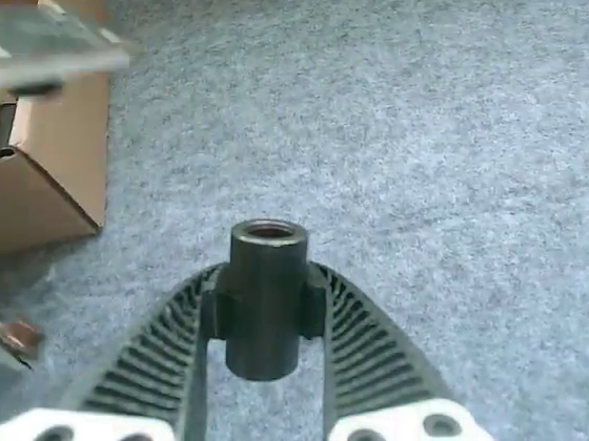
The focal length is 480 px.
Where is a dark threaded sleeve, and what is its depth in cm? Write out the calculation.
Pixel: (265, 332)
Endpoints: (262, 219), (262, 380)
Size in the image = 380 - 219 = 161 px
True size ~ 3.8 cm
Depth = focal length * true size / size in the image = 480 * 3.8 / 161 = 11.3 cm
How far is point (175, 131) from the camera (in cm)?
27.0
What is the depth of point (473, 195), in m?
0.222
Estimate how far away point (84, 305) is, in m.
0.215
